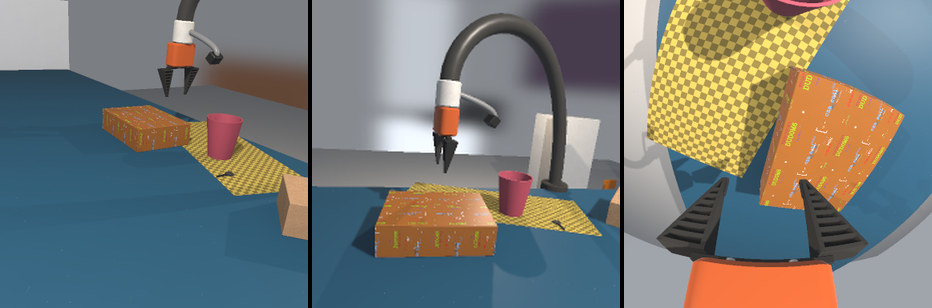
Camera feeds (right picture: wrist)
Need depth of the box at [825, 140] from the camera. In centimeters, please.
19
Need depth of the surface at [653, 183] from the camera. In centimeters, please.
149
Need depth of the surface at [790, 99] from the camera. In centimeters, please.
16
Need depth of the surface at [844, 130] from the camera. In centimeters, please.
18
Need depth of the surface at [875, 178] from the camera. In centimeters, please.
33
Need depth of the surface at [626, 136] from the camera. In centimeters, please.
110
